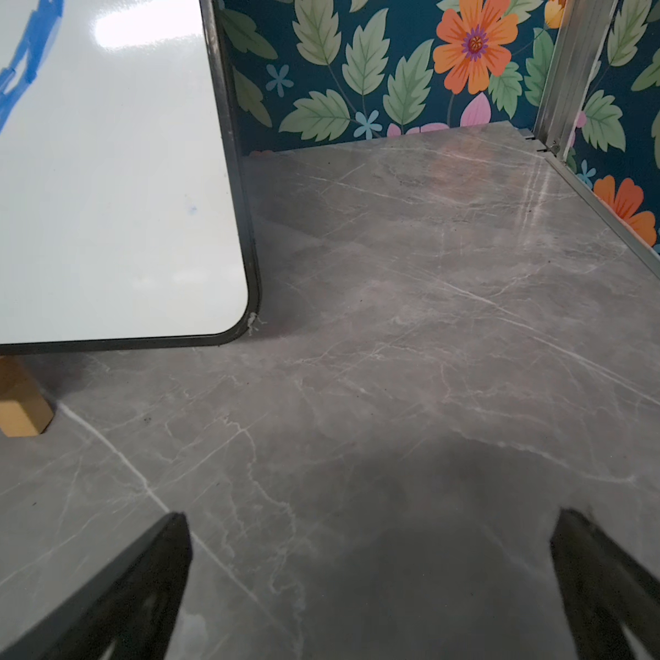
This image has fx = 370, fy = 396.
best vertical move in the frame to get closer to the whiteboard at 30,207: up
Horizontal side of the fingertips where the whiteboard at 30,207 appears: left
